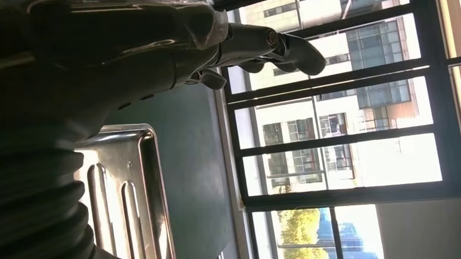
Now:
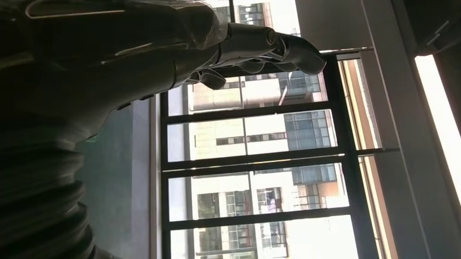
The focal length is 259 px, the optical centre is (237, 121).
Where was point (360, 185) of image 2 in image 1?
[448, 99]
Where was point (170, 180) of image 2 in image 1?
[235, 111]
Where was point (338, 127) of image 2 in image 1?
[422, 34]
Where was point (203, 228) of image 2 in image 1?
[270, 155]
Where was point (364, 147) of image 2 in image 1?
[453, 55]
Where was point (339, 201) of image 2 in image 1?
[414, 121]
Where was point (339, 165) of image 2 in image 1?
[421, 79]
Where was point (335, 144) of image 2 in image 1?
[417, 56]
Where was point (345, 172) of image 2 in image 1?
[430, 87]
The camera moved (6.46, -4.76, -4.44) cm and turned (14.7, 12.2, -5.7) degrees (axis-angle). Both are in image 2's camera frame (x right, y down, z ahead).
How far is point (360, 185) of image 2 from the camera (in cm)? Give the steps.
In image 1: (448, 99)
Lens distortion: small
Without the rotation = (448, 99) rotated by (-14.7, -12.2, 5.7) degrees = (370, 181)
Disparity in x = 370 - 360 = 10 px
Pixels from centre = 370 - 237 = 133 px
Depth = (focal length * move right - pixels from centre * move ahead) / disparity = (259 * 6.46 - 133 * (-4.44)) / 10 = (1673.14 - (-590.52)) / 10 = 2263.66 / 10 = 226.4 cm
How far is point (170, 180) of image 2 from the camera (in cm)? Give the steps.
In image 1: (235, 111)
Lens distortion: small
Without the rotation = (235, 111) rotated by (-14.7, -12.2, 5.7) degrees = (176, 176)
Disparity in x = 176 - 170 = 6 px, too small to triangulate
Depth by eye ~ 272.6 cm
